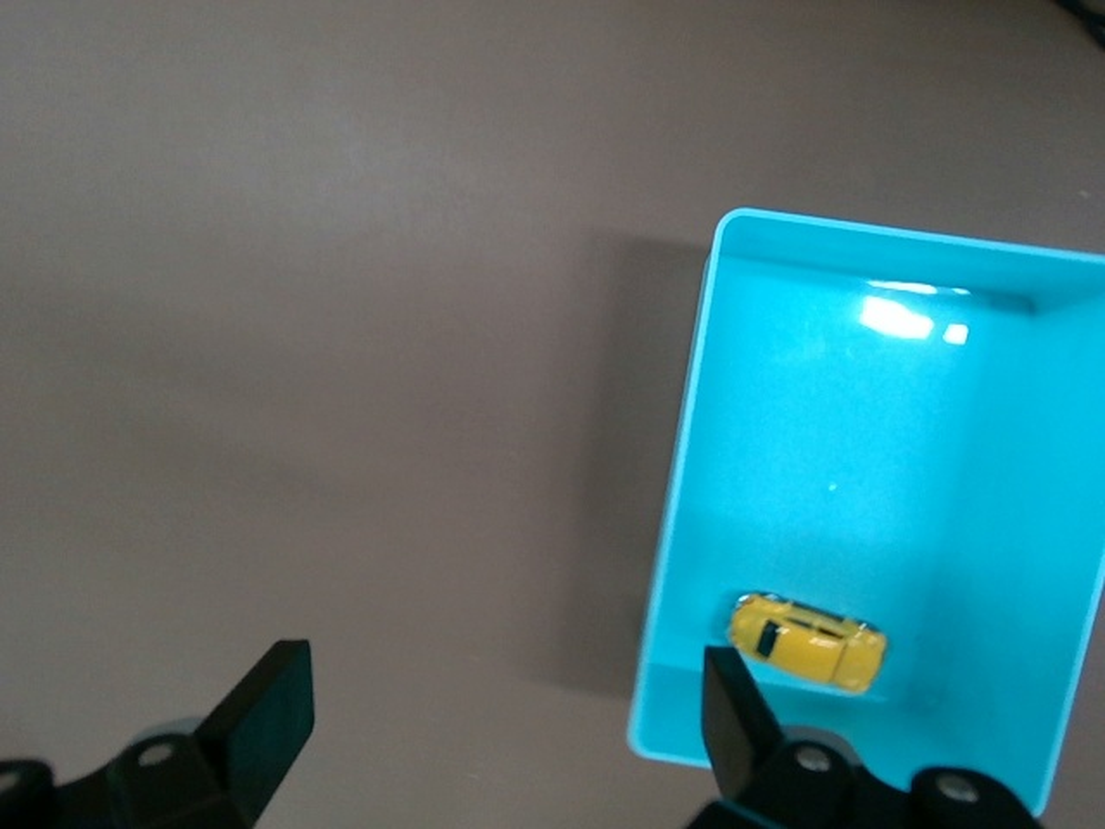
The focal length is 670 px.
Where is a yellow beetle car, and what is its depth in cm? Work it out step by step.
Position in the image: (819, 646)
Opposite edges: (731, 618), (881, 664)
Size in pixels = sqrt((881 - 731)^2 + (664 - 618)^2) = 157 px
True size ≈ 10.3 cm
Depth = focal length * true size / size in pixels = 670 * 10.3 / 157 = 44.0 cm
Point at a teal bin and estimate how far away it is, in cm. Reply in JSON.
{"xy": [888, 465], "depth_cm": 45.7}
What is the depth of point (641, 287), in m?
0.458
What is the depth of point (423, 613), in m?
0.496
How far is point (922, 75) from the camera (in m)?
0.429
